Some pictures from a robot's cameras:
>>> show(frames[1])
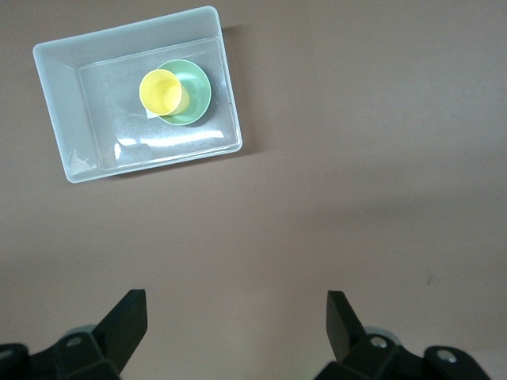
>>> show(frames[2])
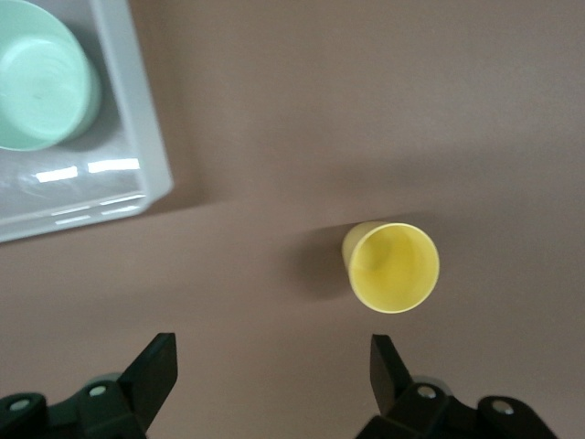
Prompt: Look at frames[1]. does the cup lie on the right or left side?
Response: left

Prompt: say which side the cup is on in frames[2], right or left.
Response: right

